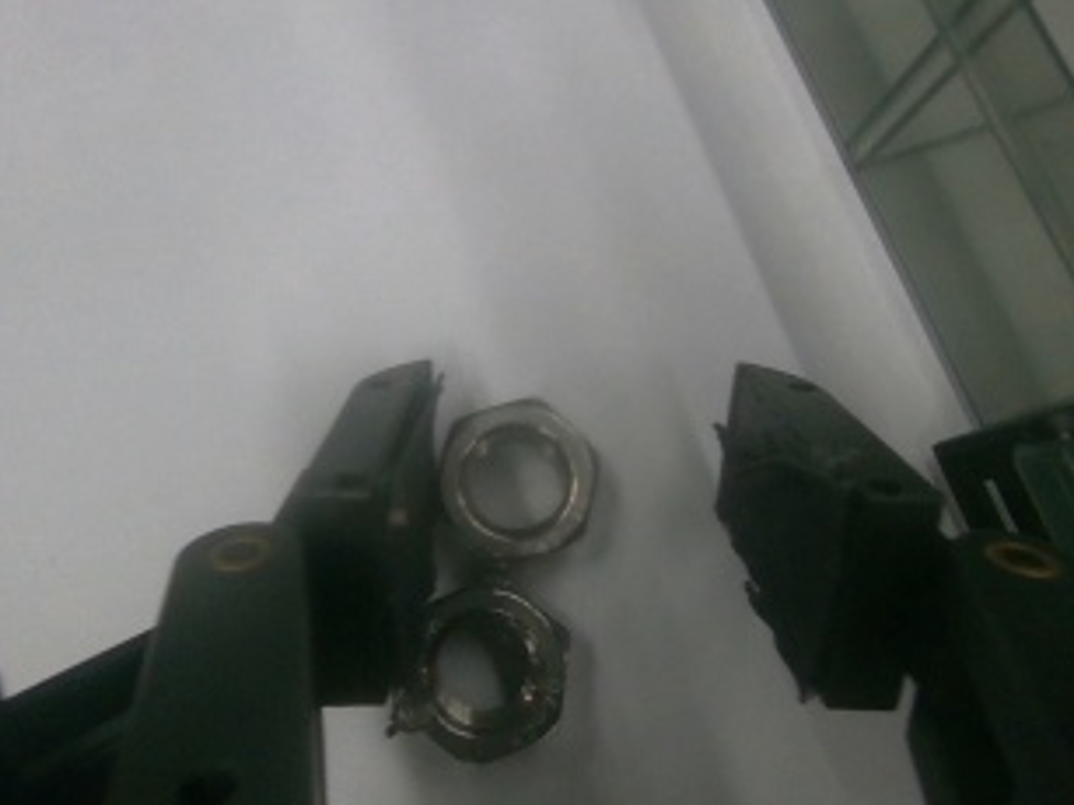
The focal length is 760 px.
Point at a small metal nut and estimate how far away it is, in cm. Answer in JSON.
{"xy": [519, 418], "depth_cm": 10.2}
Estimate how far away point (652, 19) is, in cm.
13.0
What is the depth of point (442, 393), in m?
0.115
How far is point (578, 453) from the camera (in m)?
0.107
